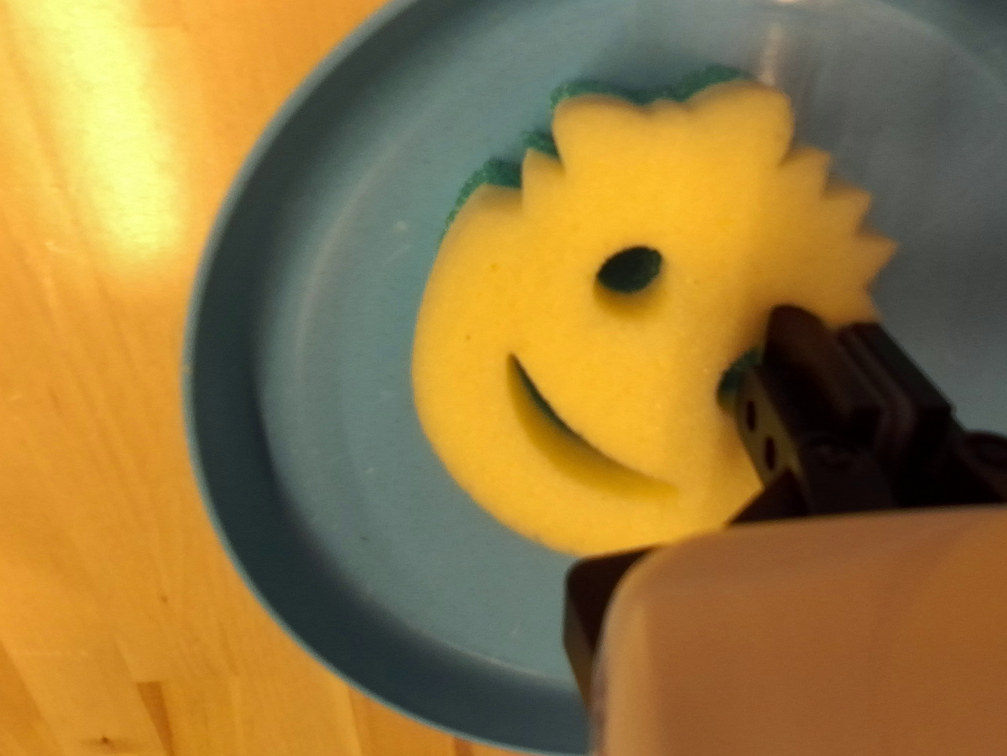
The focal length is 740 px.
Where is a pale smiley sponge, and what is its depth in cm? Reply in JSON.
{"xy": [717, 195], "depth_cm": 14.0}
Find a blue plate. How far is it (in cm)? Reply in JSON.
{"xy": [992, 108], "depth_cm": 16.7}
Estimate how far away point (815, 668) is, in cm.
6.4
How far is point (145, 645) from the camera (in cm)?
24.3
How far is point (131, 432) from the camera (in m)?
0.20
